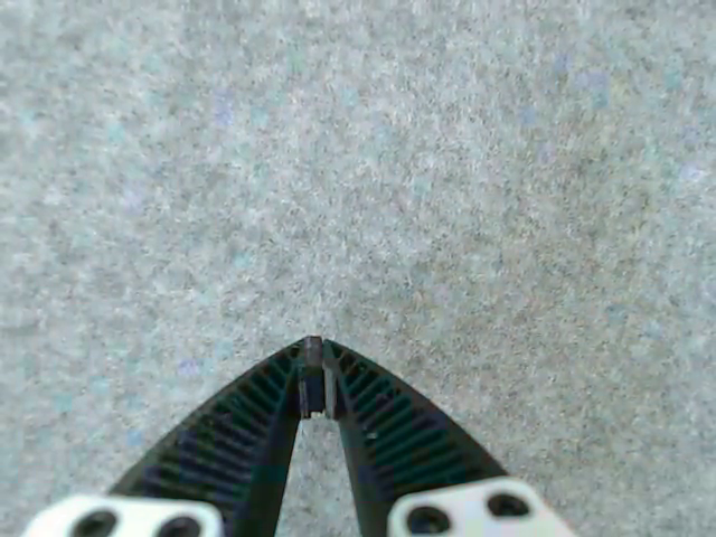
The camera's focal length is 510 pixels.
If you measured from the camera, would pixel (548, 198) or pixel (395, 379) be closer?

Pixel (395, 379)

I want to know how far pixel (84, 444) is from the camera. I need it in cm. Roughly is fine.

About 15 centimeters

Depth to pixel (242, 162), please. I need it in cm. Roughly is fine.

About 15 centimeters

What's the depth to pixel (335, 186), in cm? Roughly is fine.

About 15 centimeters

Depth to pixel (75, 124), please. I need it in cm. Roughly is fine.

About 14 centimeters

